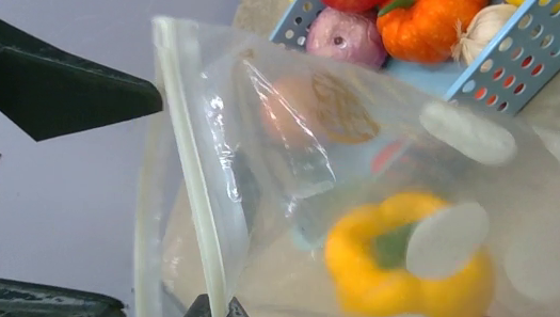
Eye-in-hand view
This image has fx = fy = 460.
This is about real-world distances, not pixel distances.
<question>How far would I have to move to get from pixel [51, 252] to pixel [370, 48] in a straight line?</question>
<answer>Around 52.1 centimeters.</answer>
<question>Pixel [91, 34] and pixel [370, 48]: which of them is farther from the lens?</question>
<answer>My answer is pixel [91, 34].</answer>
<question>Depth reading at pixel [484, 67]?</question>
<answer>Estimated at 29.5 centimeters.</answer>
<question>Depth reading at pixel [51, 252]?</question>
<answer>It's about 63.8 centimeters away.</answer>
<question>Is pixel [122, 241] more than 100 centimeters from where the picture was taken?</question>
<answer>no</answer>
